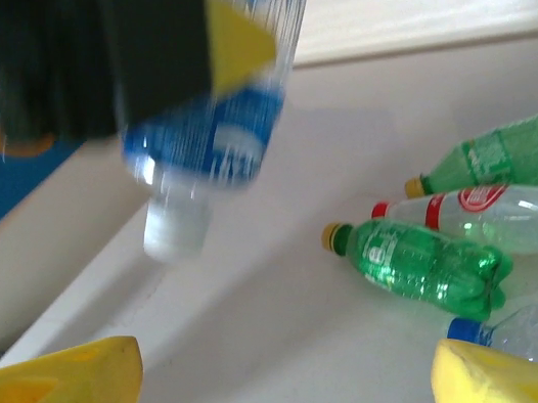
Which direction, left or right, aligns the end effector with the bottle at pixel x=413, y=261?
[A] left
[B] right
Answer: [B] right
Left or right: which way must the jaws travel to line up with the yellow cap at pixel x=413, y=186?
[A] left
[B] right
Answer: [B] right
Determine if the end effector, advanced 40 cm along its pointing direction, would still be short of the yellow cap at pixel x=413, y=186.
[A] No
[B] Yes
Answer: [A] No
